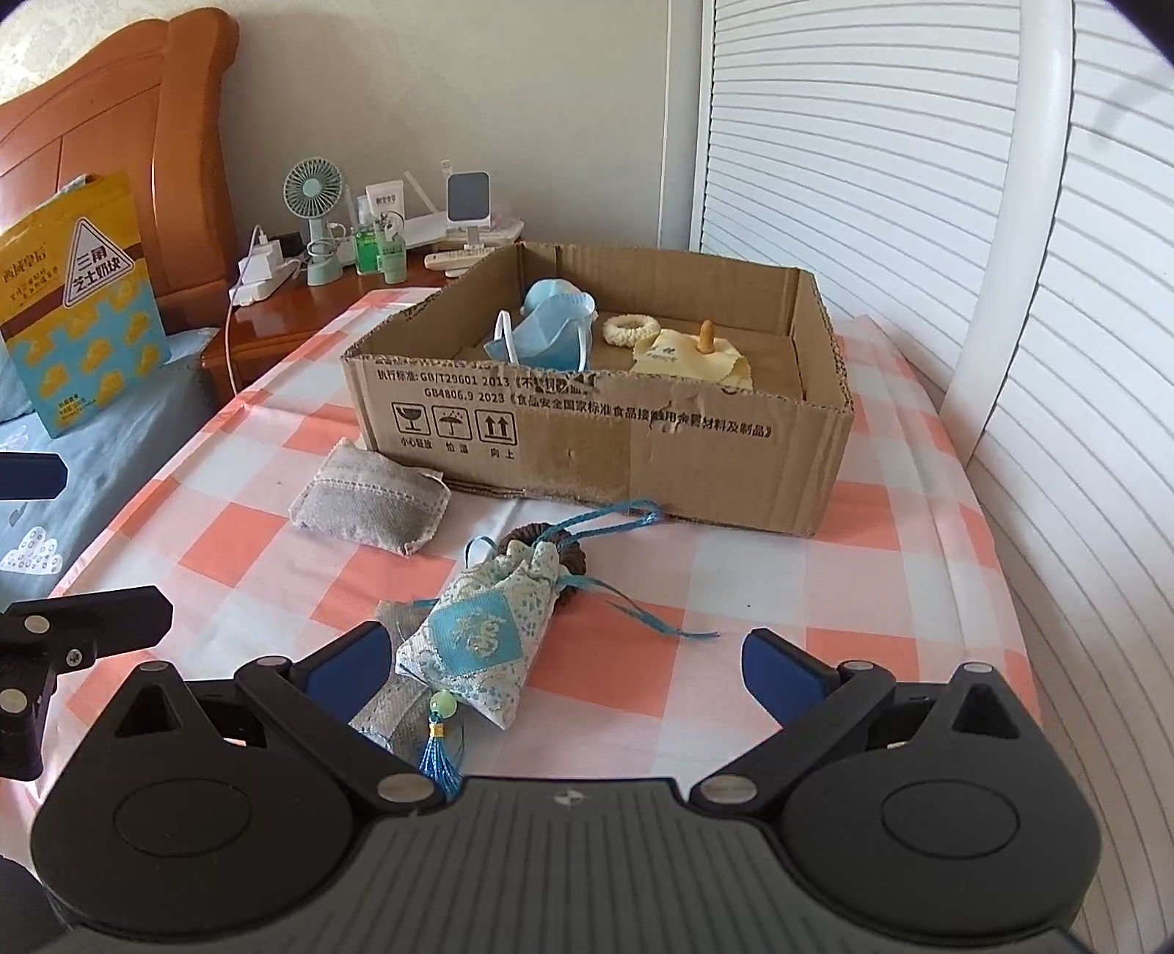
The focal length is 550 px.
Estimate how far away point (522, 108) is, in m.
0.80
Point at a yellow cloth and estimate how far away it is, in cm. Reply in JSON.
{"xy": [674, 356], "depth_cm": 34.8}
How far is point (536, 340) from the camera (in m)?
0.28
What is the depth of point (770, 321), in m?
0.42
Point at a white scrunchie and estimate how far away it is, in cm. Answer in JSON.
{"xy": [625, 329], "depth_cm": 39.1}
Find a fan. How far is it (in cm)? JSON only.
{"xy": [315, 180], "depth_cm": 67.7}
